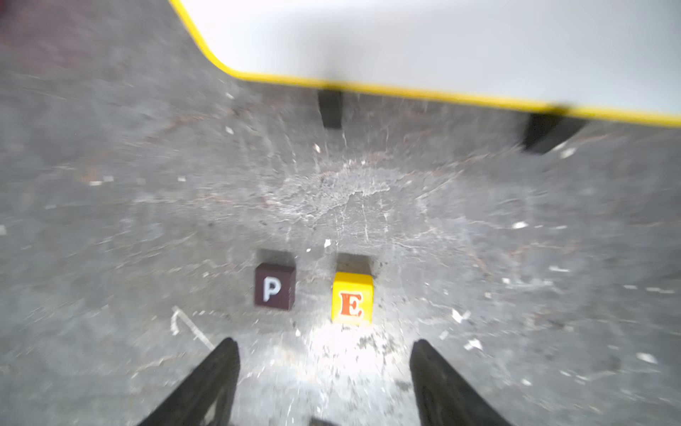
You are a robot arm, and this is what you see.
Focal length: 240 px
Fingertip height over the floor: 10 cm.
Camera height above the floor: 18 cm.
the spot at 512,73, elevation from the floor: 4 cm.
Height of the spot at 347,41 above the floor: 5 cm.
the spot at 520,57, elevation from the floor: 5 cm.
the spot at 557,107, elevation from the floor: 2 cm.
